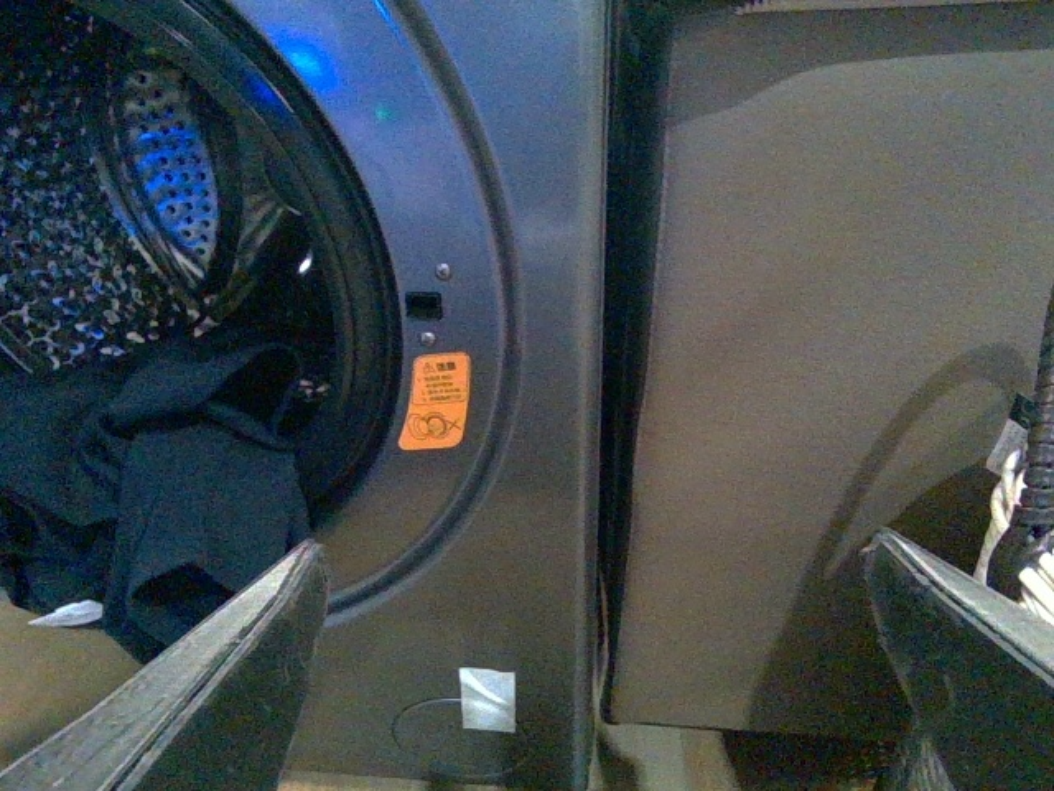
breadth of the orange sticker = 3 cm
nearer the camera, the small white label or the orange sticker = the orange sticker
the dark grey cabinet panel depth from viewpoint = 33 cm
